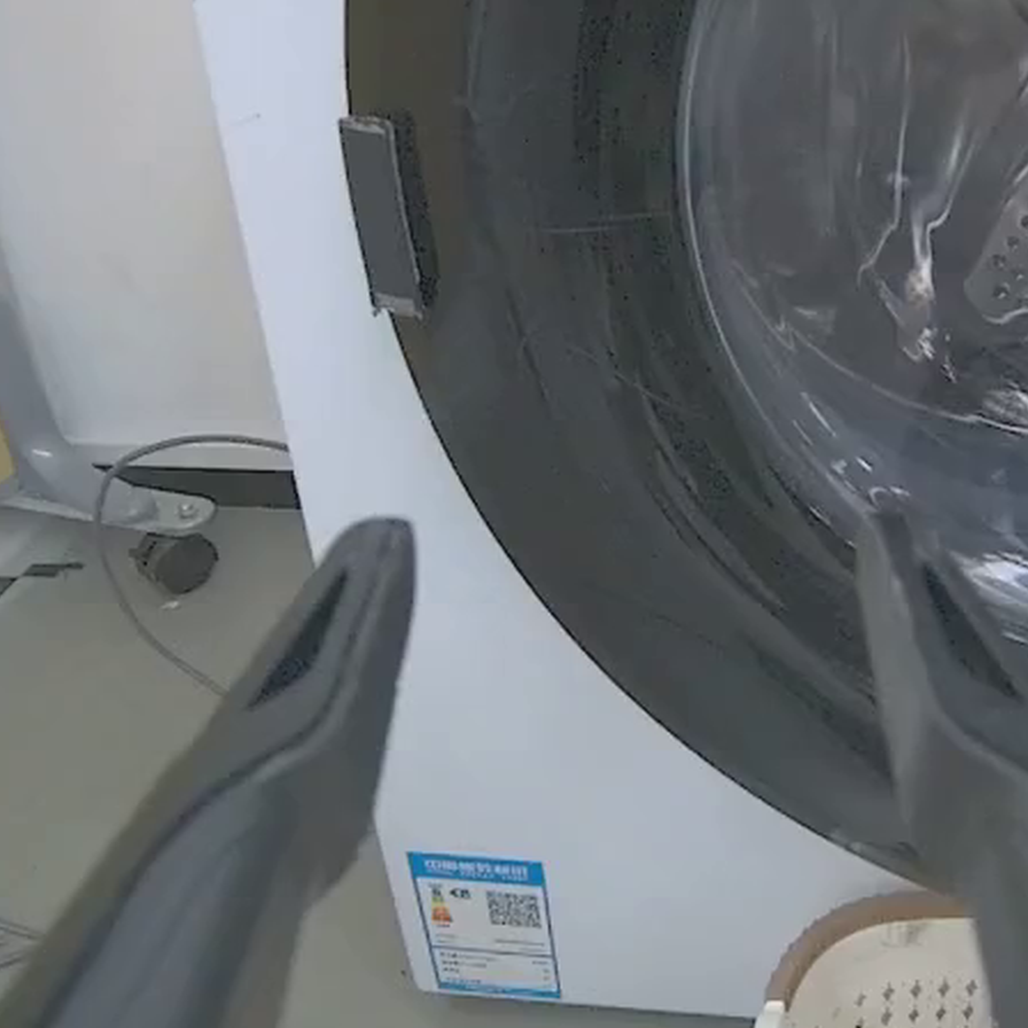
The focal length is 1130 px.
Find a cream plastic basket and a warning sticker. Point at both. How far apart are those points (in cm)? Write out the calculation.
Cream plastic basket: pixel (879, 1019), depth ≈ 51.9 cm
Warning sticker: pixel (480, 898), depth ≈ 56.6 cm
Gap across the image ≈ 19.7 cm
Depth gap = 56.6 - 51.9 = 4.7 cm
Straight-line distance = √(gap across the image² + depth gap²) = √(19.7² + 4.7²) = 20.3 cm
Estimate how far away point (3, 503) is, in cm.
106.4
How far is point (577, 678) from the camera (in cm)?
48.1
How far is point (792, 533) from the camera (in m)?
0.417
